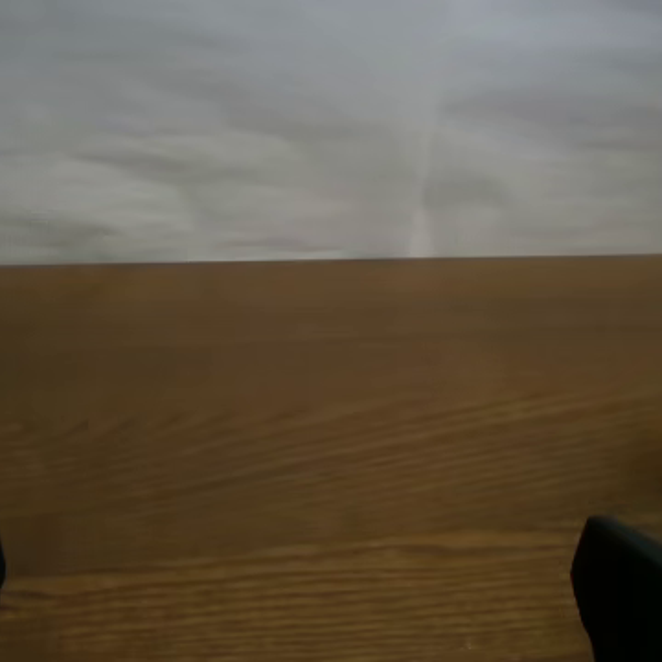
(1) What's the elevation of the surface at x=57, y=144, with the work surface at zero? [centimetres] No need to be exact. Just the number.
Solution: 12
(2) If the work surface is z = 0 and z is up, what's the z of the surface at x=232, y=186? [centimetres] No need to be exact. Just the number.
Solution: 8
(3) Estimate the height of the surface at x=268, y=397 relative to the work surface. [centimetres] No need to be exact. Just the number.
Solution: 0
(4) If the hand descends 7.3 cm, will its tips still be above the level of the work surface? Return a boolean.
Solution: true
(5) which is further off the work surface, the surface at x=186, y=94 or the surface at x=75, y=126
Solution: surface at x=186, y=94
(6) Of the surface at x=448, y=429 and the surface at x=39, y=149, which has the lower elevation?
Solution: surface at x=448, y=429
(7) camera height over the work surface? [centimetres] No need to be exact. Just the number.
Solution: 26
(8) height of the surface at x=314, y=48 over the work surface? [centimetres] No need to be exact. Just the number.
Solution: 21
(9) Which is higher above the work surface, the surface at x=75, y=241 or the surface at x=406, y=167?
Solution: surface at x=406, y=167
